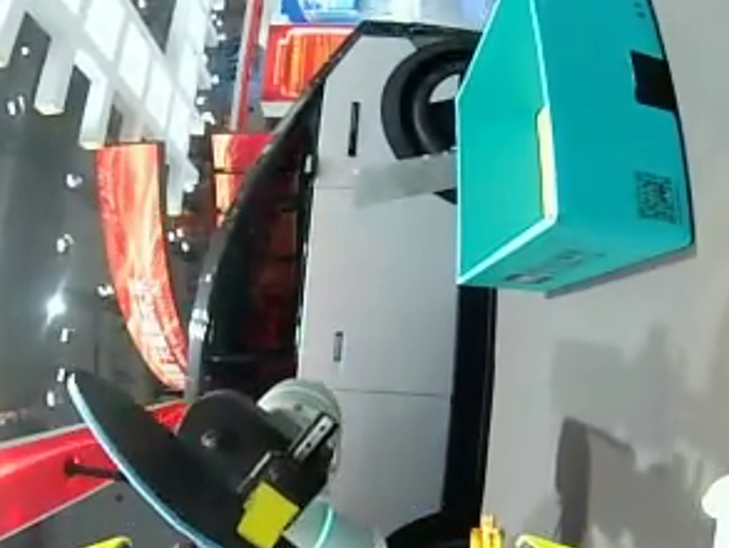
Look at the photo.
1. How much distance separates the camera from the spot at [454, 175]? (Unit: feet) A rough figure will do.
I'd estimate 3ft.
2. Give me the range from the camera to the spot at [13, 464]. (Unit: feet) A rough figure will do.
It's about 17ft away.
3. Taking depth into account, what's the distance between the spot at [488, 315] and the spot at [454, 175]? (Unit: feet) A rough figure will do.
Around 6ft, point to point.
4. How far is the spot at [16, 392] from me, looking through this camera? (Unit: feet) A rough figure will do.
The camera is 18ft from the spot at [16, 392].
5. Answer this for the image: the spot at [488, 315] closer to the camera than the spot at [364, 185]?
no
6. How far apart, point to point, are the spot at [16, 392] and the spot at [13, 464]? (Unit: feet) A rough figure will do.
~3ft
